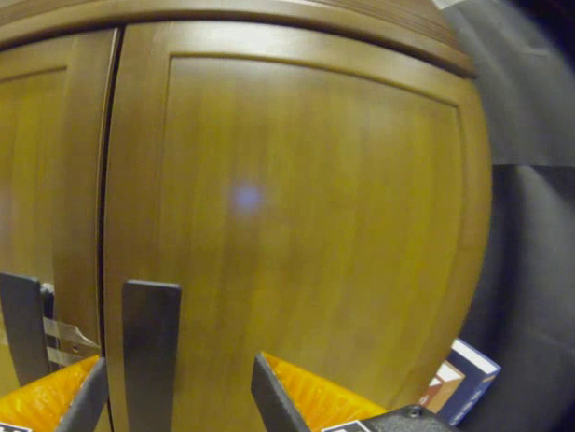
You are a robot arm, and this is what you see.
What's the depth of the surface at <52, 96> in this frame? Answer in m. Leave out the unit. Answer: 0.137
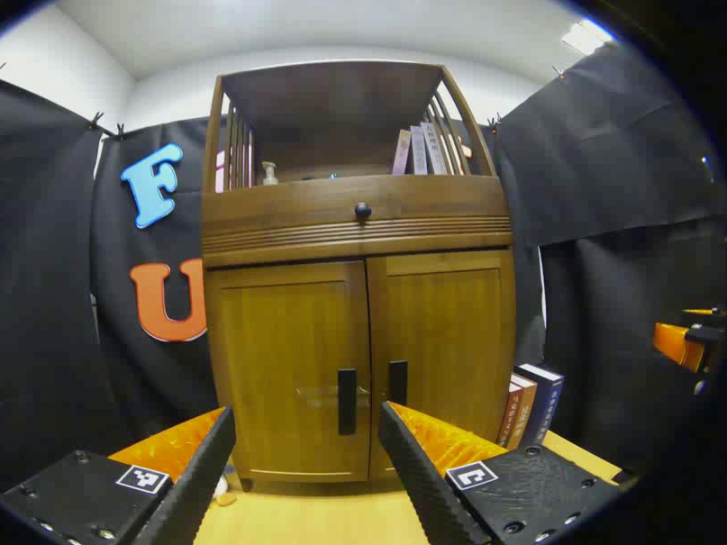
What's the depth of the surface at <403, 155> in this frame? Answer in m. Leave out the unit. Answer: 0.709
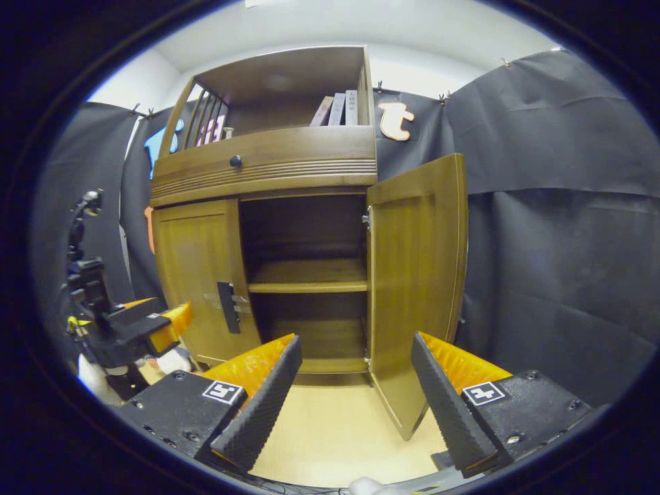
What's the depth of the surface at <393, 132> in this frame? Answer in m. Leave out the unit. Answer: 0.925
